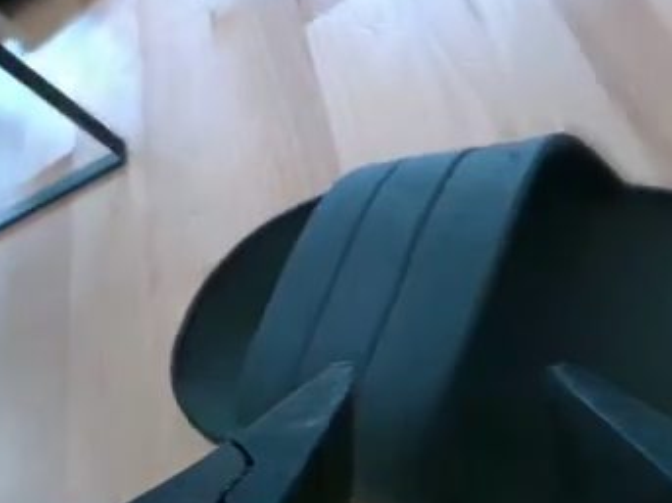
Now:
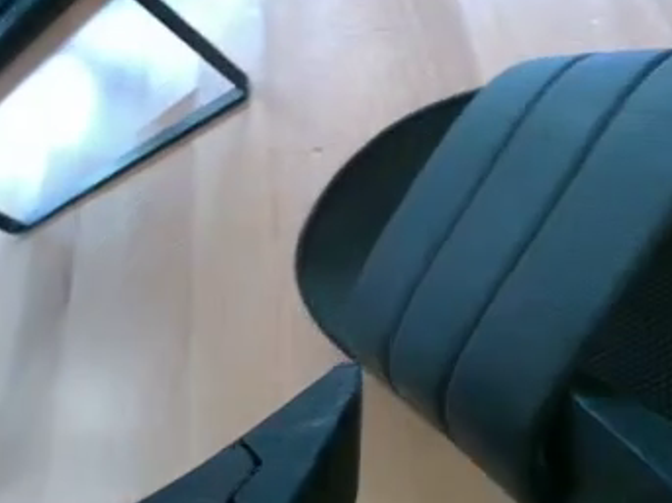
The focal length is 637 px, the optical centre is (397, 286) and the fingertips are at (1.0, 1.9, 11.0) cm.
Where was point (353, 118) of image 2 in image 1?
[229, 187]
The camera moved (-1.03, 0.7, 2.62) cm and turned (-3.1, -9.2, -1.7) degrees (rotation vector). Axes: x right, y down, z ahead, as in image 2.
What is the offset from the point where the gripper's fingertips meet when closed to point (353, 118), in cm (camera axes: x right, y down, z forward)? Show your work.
In image 1: (229, 187)
Lens distortion: small
Corrected for the turn = (229, 187) rotated by (3.1, 9.2, 1.7) degrees = (337, 151)
Disparity in y = 151 − 118 = 33 px
Pixels from centre = 151 − 286 = -135 px
Depth = (focal length × move down − pixels from centre × move ahead) ÷ disparity = (637 × 0.7 − (-135) × 2.62) ÷ 33 = (445.9 − (-353.7)) ÷ 33 = 799.6 ÷ 33 = 24.2 cm
Right of the camera = (x − centre x) × depth ÷ focal length = (353 − 397) × 24.2 ÷ 637 = -1.7 cm
Down from the camera = (y − centre y) × depth ÷ focal length = (118 − 286) × 24.2 ÷ 637 = -6.4 cm
Offset = (right, down, depth) − fingertips = (-1.7, -6.4, 24.2) − (1.0, 1.9, 11.0) = (-2.7, -8.3, 13.2) cm
Between the fingers? no
